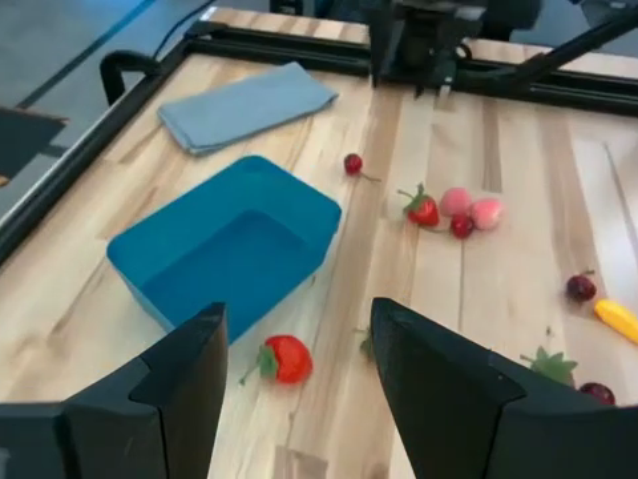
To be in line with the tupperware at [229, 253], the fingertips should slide 4 centimeters to the left.
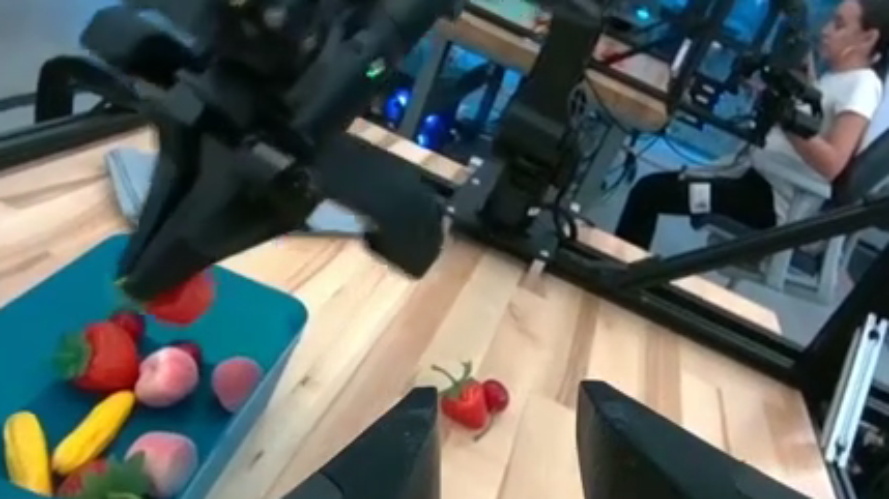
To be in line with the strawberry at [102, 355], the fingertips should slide 20 centimeters to the left.
